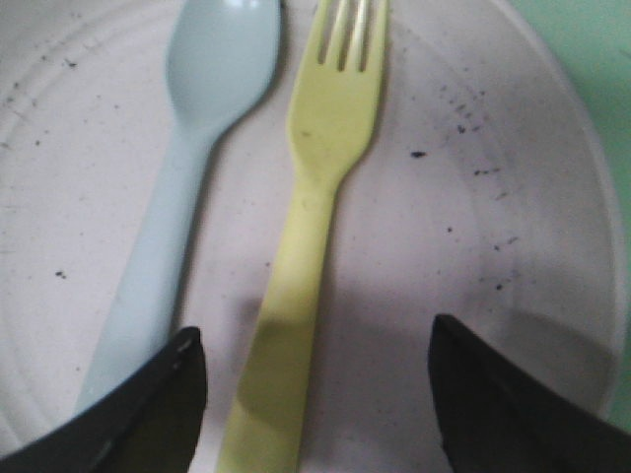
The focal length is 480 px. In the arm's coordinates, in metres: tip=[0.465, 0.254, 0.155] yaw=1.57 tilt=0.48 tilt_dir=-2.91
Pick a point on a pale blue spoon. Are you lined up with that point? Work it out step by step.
Pale blue spoon: at (224, 43)
Where the gripper would land: (333, 345)
Gap right in the image: about -0.028 m
Gap up in the image: about 0.086 m
Image right, in the arm's axes = (cos(yaw), sin(yaw)) = (cos(1.57), sin(1.57)) = (0.001, 1.000)
Image up, in the arm's axes = (-sin(yaw), cos(yaw)) = (-1.000, 0.001)
Move = gap right * image right + gap up * image up = -0.028 * (0.001, 1.000) + 0.086 * (-1.000, 0.001) = (-0.086, -0.028) m
Target = tip + move = (0.465, 0.254) + (-0.086, -0.028) = (0.379, 0.226) m
Distance to move = sqrt((-0.086)^2 + (-0.028)^2) = 0.090 m
Lined up (within 0.02 m)? 0.090 >= 0.02, so no
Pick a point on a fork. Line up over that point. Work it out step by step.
Fork: at (333, 105)
Where the gripper would land: (333, 345)
Gap right in the image: about 0.002 m
Gap up in the image: about 0.068 m
Image right, in the arm's axes = (cos(yaw), sin(yaw)) = (cos(1.57), sin(1.57)) = (0.001, 1.000)
Image up, in the arm's axes = (-sin(yaw), cos(yaw)) = (-1.000, 0.001)
Move = gap right * image right + gap up * image up = 0.002 * (0.001, 1.000) + 0.068 * (-1.000, 0.001) = (-0.068, 0.002) m
Target = tip + move = (0.465, 0.254) + (-0.068, 0.002) = (0.397, 0.256) m
Distance to move = sqrt((-0.068)^2 + 0.002^2) = 0.068 m
Lined up before the move (within 0.02 m)? 0.068 >= 0.02, so no
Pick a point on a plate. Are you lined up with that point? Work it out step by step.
Plate: at (476, 216)
Where the gripper would land: (333, 345)
Gap right in the image: about 0.042 m
Gap up in the image: about 0.035 m
Image right, in the arm's axes = (cos(yaw), sin(yaw)) = (cos(1.57), sin(1.57)) = (0.001, 1.000)
Image up, in the arm's axes = (-sin(yaw), cos(yaw)) = (-1.000, 0.001)
Move = gap right * image right + gap up * image up = 0.042 * (0.001, 1.000) + 0.035 * (-1.000, 0.001) = (-0.035, 0.042) m
Target = tip + move = (0.465, 0.254) + (-0.035, 0.042) = (0.430, 0.296) m
Distance to move = sqrt((-0.035)^2 + 0.042^2) = 0.055 m
Lined up (within 0.02 m)? 0.055 >= 0.02, so no
